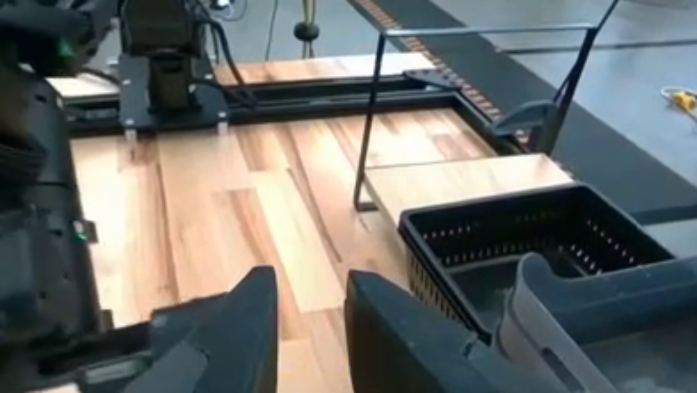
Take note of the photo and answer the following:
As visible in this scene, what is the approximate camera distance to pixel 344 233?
1.812 feet

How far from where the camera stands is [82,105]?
0.652 metres

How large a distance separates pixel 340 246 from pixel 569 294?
251 mm

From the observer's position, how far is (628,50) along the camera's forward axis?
3.389 m

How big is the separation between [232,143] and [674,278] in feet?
1.475

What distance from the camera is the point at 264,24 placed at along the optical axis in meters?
2.947

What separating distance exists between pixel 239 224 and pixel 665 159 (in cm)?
233.4

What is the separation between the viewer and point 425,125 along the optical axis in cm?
73.9

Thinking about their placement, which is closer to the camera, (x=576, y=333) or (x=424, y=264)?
(x=576, y=333)

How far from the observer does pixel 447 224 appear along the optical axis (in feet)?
1.391

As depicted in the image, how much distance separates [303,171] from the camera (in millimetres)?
625

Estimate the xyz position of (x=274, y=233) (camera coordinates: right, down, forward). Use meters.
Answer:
(-0.071, 0.035, 0.538)

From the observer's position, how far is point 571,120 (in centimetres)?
264.1

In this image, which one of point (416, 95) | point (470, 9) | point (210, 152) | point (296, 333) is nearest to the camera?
point (296, 333)

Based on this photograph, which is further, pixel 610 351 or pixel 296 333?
pixel 296 333

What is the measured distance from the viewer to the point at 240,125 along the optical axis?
689mm

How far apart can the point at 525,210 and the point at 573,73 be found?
20.1 cm

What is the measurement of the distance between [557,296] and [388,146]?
394mm

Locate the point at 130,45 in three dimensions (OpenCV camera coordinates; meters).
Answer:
(-0.236, -0.164, 0.595)

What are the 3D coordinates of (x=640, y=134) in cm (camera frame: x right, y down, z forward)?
(120.9, -26.3, 260.8)

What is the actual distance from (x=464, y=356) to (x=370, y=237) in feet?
1.576

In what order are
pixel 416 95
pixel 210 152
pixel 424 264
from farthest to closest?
1. pixel 416 95
2. pixel 210 152
3. pixel 424 264

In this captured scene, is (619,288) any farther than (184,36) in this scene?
No
